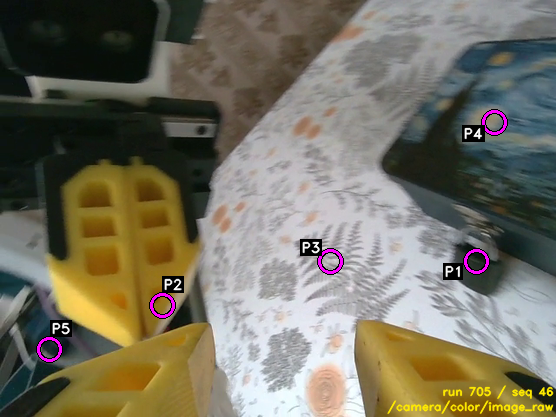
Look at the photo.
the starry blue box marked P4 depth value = 0.219 m
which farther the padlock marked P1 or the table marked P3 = the table
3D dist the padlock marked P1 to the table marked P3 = 0.153 m
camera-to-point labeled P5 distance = 0.735 m
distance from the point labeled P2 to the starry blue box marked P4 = 0.226 m
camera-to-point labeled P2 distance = 0.115 m
